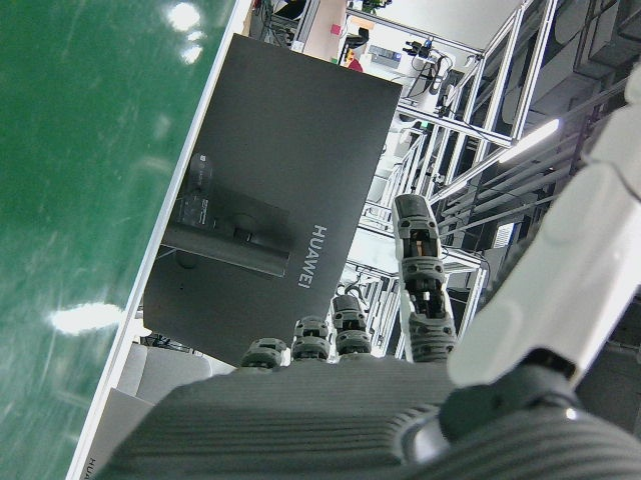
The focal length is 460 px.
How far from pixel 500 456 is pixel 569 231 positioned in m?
0.035

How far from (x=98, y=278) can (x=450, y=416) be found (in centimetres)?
18.0

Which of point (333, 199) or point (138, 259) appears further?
point (333, 199)

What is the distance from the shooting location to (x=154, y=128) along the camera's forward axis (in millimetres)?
216

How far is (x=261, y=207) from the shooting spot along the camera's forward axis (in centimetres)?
68.4

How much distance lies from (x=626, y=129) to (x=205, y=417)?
0.272ft

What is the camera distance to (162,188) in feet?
0.827

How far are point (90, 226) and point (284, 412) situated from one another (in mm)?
140

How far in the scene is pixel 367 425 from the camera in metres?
0.077

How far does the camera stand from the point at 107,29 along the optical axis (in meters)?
0.154

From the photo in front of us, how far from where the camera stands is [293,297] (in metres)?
0.725

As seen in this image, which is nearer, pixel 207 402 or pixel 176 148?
pixel 207 402

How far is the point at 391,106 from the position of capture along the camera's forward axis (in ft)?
1.958

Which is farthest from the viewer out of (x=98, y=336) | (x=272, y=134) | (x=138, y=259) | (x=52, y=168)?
(x=272, y=134)

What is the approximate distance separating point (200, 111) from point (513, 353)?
247 mm

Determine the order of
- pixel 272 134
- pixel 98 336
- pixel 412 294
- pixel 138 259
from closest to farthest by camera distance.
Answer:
1. pixel 412 294
2. pixel 98 336
3. pixel 138 259
4. pixel 272 134

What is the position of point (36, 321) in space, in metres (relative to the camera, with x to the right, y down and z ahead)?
(-0.103, 0.028, 0.168)

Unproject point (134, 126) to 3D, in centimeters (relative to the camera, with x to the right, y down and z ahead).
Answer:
(-7.8, -4.9, 19.5)

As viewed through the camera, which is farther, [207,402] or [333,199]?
[333,199]

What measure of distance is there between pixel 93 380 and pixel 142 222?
8.6 centimetres

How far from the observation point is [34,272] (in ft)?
0.515

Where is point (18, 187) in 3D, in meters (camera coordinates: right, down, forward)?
(-0.088, -0.016, 0.134)

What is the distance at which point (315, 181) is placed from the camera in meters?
0.651
